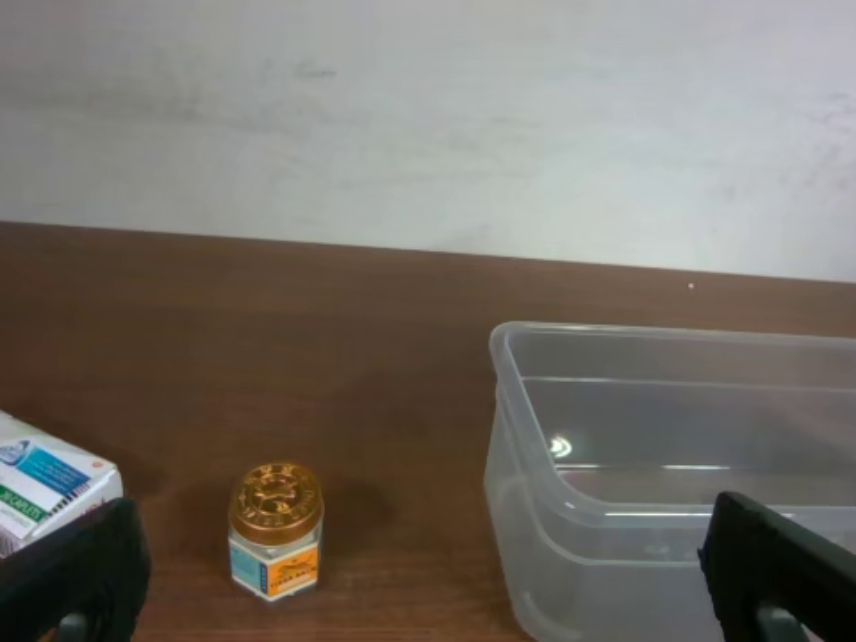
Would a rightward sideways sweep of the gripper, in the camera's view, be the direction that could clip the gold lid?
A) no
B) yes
A) no
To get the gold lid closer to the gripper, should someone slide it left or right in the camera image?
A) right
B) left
A) right
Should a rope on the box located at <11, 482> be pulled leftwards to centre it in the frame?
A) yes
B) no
B) no
